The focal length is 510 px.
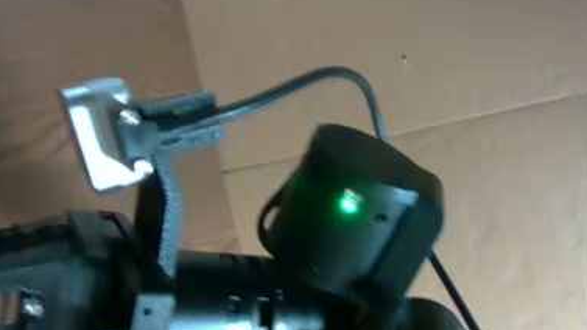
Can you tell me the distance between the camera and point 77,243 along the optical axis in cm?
20.5

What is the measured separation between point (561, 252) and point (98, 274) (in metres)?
0.78

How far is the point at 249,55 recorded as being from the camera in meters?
0.90

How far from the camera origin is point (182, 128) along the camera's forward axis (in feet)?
0.70

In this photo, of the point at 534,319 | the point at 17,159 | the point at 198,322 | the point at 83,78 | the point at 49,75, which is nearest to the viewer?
the point at 198,322

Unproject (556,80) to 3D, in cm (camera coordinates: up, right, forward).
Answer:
(13.0, 40.1, 75.5)

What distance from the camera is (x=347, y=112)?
2.817 feet

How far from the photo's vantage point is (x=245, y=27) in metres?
0.89

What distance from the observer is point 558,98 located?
29.79 inches

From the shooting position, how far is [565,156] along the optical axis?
2.502 ft

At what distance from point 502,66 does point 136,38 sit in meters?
0.55

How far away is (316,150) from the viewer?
226 millimetres

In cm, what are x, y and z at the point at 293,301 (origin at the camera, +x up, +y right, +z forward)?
(-6.6, 0.0, 24.3)

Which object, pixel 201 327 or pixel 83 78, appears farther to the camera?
pixel 83 78

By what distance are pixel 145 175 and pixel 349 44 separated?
68.9cm

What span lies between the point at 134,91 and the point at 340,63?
1.084 feet

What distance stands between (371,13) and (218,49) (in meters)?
0.27

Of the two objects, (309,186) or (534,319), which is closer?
(309,186)

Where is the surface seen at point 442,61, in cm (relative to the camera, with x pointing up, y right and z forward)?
(16.4, 23.8, 80.2)

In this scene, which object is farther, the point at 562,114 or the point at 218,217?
the point at 218,217

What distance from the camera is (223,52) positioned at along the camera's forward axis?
2.979 feet

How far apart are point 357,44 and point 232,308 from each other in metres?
0.68

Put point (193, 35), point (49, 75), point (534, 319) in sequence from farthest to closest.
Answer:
point (193, 35) > point (534, 319) > point (49, 75)
